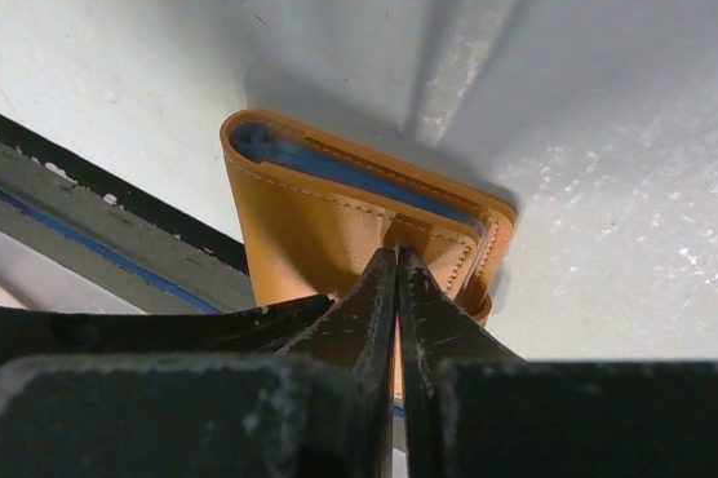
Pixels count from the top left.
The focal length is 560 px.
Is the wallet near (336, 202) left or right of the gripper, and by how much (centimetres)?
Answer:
left by 1.5
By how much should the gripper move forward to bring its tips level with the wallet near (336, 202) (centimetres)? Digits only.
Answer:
0.5
